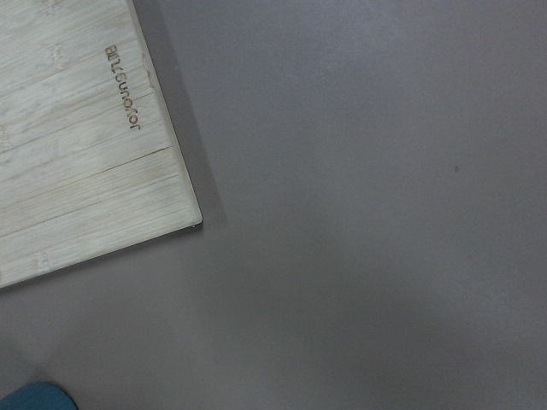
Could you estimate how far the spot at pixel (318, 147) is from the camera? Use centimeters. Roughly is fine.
31 cm
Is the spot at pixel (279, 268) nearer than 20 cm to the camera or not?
No
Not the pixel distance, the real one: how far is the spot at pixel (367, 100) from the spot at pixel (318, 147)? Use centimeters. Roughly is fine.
5 cm
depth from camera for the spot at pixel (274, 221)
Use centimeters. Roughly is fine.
32 cm
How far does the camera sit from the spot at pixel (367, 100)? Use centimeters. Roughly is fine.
30 cm
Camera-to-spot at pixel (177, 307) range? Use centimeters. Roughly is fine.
34 cm
